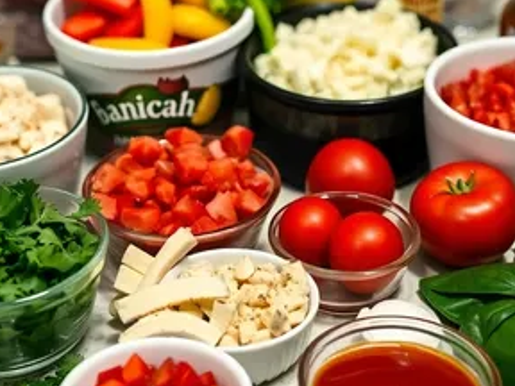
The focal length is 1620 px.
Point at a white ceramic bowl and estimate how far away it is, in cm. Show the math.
Pixel: (149, 79)
Opposite edges: (63, 70), (235, 88)
Size in the image = √((235 - 63)² + (88 - 70)²) = 173 px
Actual size ≈ 12.0 cm
Distance = focal length × actual size / size in the image = 1620 × 12.0 / 173 = 112.4 cm
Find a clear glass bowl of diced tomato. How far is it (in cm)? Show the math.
Pixel: (185, 188)
Opposite edges: (84, 195), (279, 183)
Size in the image = √((279 - 84)² + (195 - 183)²) = 195 px
Actual size ≈ 12.5 cm
Distance = focal length × actual size / size in the image = 1620 × 12.5 / 195 = 103.8 cm
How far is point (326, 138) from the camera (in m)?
1.099
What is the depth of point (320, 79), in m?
1.105
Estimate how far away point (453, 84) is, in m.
1.109
